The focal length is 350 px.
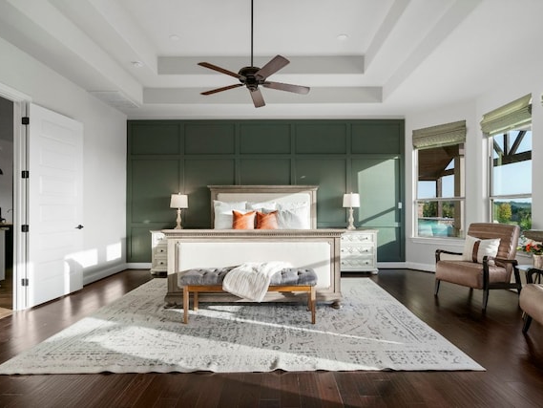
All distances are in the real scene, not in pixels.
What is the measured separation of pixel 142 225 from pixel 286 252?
3649mm

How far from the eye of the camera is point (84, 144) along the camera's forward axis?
16.7 feet

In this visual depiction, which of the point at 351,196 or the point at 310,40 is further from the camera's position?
the point at 351,196

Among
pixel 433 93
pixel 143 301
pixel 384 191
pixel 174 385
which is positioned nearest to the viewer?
pixel 174 385

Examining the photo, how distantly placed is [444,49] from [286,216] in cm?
311

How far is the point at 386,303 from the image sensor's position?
3.93m

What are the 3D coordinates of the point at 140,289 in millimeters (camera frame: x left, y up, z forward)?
(1746, -1149, 4644)

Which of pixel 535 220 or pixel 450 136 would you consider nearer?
pixel 535 220

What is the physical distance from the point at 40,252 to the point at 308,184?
4158 mm

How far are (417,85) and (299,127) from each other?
2.19 m

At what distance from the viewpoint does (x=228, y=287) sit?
10.7ft

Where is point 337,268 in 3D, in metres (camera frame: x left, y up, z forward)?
(-0.71, -0.70, 3.72)

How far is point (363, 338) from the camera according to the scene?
2.87 m

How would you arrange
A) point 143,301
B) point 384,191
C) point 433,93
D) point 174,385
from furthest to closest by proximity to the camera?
point 384,191, point 433,93, point 143,301, point 174,385

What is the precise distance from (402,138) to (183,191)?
162 inches

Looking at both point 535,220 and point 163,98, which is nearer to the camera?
point 535,220

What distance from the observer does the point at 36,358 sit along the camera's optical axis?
8.31 ft

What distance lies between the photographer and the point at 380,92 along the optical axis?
5.54 meters

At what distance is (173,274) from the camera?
3.73 meters

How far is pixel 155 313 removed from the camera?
3.57 metres

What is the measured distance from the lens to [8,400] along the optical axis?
2.03 m

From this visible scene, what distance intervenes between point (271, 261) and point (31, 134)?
304 centimetres

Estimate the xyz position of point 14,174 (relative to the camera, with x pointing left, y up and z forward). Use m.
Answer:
(2.86, 0.33, 3.89)
